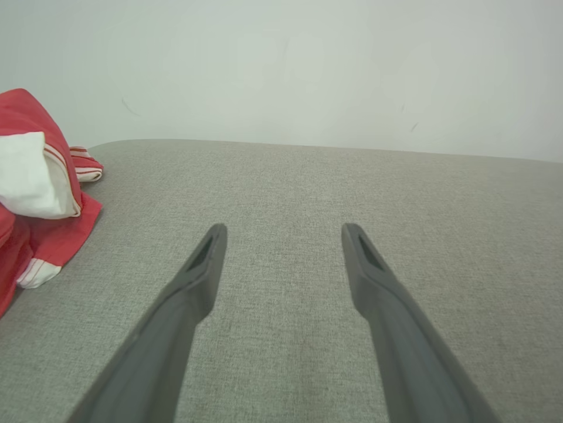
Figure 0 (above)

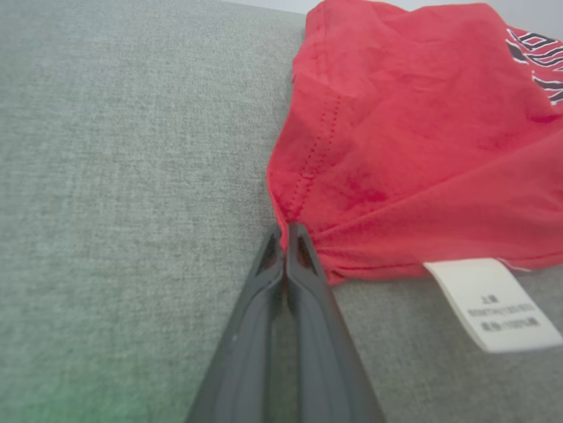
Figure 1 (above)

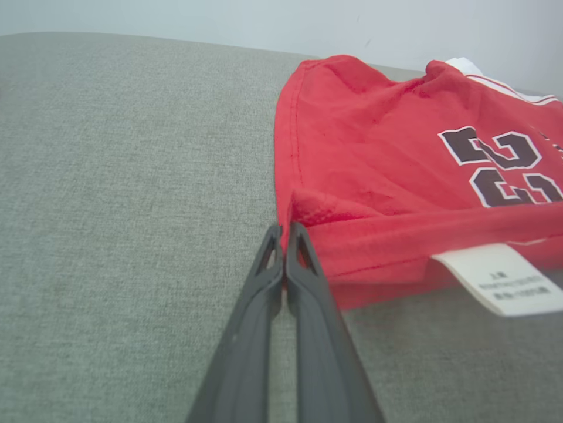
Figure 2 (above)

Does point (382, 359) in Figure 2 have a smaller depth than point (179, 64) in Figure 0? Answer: yes
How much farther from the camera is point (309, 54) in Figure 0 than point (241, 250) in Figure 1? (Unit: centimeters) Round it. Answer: 44 cm
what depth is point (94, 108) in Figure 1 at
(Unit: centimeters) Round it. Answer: 11 cm
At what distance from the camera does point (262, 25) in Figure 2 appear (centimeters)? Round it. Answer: 53 cm
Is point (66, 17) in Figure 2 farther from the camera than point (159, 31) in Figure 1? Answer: yes
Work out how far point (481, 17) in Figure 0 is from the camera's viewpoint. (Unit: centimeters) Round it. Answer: 49 cm
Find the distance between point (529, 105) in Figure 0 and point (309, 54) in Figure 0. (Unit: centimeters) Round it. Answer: 46 cm
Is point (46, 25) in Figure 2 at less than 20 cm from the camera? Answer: no
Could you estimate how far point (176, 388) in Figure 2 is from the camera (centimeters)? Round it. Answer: 12 cm
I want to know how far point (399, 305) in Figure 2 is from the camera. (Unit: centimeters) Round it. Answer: 15 cm
